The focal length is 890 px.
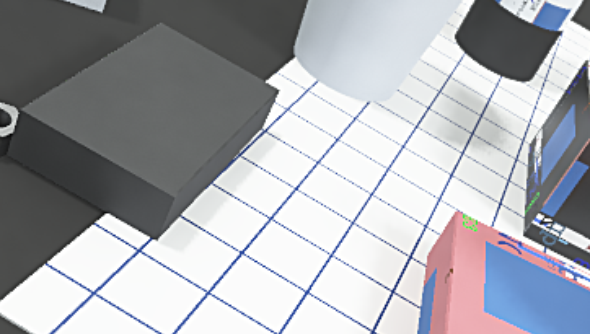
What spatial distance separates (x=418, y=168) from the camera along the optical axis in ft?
1.407

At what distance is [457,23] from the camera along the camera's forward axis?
61.3 centimetres

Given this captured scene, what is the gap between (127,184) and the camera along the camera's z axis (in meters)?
0.307

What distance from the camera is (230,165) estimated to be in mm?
369

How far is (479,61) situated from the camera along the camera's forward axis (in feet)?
1.865

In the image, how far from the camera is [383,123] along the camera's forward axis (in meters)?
0.452

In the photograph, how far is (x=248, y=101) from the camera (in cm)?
37.0

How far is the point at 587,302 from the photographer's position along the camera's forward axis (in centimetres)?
34.2
